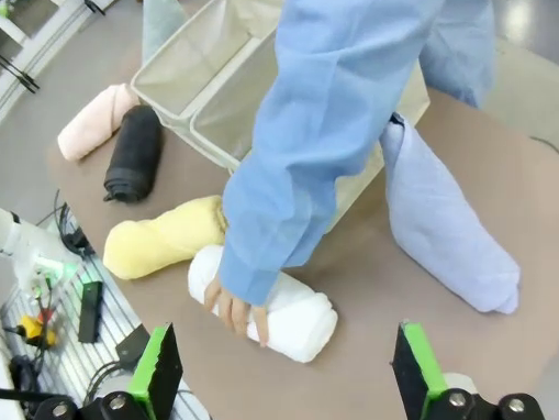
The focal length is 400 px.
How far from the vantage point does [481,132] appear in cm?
52.5

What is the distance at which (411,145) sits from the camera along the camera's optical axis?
14.42 inches

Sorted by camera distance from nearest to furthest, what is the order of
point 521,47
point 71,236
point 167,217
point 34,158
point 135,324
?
point 167,217, point 135,324, point 71,236, point 521,47, point 34,158

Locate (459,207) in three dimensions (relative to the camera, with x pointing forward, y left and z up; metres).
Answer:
(0.387, -0.187, 0.004)

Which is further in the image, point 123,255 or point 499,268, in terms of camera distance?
point 123,255

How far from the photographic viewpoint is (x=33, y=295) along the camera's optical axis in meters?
0.905

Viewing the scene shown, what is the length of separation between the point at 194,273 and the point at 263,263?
0.545 ft

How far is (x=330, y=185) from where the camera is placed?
37.7 centimetres

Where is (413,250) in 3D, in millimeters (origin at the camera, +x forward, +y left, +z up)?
(460, -161, -47)

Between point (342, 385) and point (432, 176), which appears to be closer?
point (432, 176)

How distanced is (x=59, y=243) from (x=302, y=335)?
825 mm

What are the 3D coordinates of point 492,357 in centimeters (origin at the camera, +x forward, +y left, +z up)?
(40.4, -25.3, -17.3)

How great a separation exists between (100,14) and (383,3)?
4.247 metres

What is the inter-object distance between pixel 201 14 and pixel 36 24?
3.876 m

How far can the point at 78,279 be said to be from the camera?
92.9cm

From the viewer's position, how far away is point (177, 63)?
0.729 meters

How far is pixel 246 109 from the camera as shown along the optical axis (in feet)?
2.055

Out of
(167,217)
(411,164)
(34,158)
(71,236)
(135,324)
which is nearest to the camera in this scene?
(411,164)

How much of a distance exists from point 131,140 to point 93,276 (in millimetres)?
399

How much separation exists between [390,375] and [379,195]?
24.6 centimetres

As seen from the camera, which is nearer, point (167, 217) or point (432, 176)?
point (432, 176)

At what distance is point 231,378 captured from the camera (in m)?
0.522

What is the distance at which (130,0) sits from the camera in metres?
3.355
